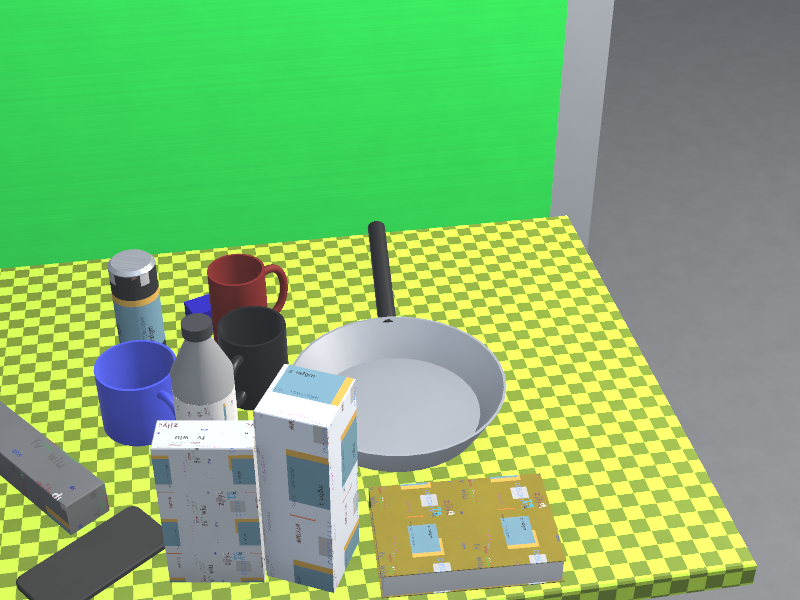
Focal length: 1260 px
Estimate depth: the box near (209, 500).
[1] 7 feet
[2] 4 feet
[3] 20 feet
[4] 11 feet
2
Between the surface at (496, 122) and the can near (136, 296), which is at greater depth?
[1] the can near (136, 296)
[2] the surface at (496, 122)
2
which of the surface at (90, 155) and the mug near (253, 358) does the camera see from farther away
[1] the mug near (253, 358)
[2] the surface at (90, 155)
2
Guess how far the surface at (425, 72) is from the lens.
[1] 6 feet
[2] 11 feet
1
